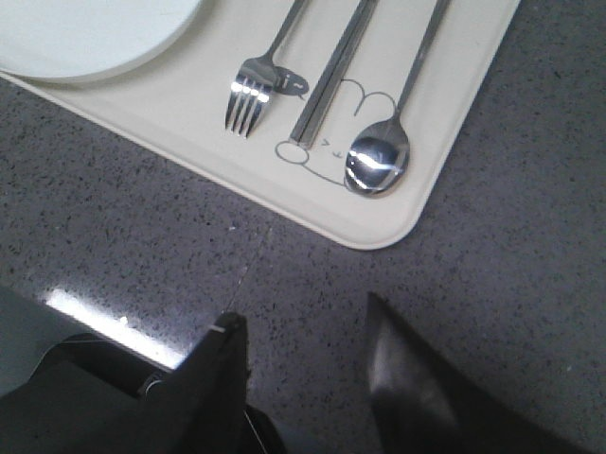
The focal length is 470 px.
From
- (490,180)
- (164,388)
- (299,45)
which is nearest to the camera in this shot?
(164,388)

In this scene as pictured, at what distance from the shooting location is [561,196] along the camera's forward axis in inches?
11.34

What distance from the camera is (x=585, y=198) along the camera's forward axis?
28.8 cm

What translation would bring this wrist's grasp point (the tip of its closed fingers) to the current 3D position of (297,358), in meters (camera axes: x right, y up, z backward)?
(-0.004, -0.047, -0.141)

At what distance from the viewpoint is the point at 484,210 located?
0.284m

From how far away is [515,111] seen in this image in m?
0.305

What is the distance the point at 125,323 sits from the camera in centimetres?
26.2

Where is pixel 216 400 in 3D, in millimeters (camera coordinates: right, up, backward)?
(-15, -33, -85)

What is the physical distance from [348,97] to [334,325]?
0.478ft

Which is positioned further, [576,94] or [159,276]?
[576,94]

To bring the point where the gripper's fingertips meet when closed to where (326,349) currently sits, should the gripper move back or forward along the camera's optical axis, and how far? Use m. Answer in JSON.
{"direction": "forward", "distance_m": 0.143}

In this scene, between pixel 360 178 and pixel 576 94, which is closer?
pixel 360 178

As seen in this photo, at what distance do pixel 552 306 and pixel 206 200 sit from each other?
0.690ft

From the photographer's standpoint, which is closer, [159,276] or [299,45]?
[159,276]

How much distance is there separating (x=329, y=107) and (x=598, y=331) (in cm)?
20.5

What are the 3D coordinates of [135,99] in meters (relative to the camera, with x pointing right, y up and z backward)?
(-0.105, 0.074, -0.300)

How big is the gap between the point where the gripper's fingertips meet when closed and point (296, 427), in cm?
15.3

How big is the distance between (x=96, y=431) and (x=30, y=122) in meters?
0.281

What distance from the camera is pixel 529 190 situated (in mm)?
289

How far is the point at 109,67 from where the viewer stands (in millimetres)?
285

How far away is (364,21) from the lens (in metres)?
0.319

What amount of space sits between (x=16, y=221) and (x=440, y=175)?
0.841ft

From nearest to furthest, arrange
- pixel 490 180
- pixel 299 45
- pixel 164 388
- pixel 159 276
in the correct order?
pixel 164 388 < pixel 159 276 < pixel 490 180 < pixel 299 45

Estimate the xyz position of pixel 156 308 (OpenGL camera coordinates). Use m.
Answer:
(-0.081, -0.052, -0.264)

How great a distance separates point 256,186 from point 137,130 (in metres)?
0.083

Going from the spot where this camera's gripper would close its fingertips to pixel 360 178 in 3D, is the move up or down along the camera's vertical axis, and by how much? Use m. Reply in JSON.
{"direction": "up", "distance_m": 0.055}

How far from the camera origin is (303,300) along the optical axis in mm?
267
